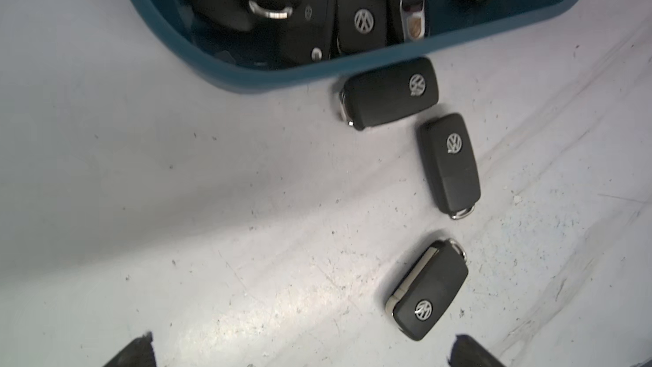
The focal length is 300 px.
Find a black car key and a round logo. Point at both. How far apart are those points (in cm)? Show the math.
Black car key: at (445, 138), depth: about 19.7 cm
Round logo: at (424, 307), depth: about 19.8 cm
Gap across the image: about 10.6 cm
Depth gap = 19.8 - 19.7 = 0.1 cm
Distance = sqrt(gap across the image^2 + depth gap^2) = sqrt(10.6^2 + 0.1^2) = 10.6 cm
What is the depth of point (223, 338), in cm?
17.5
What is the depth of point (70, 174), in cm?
14.9
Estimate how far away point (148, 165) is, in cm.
15.9
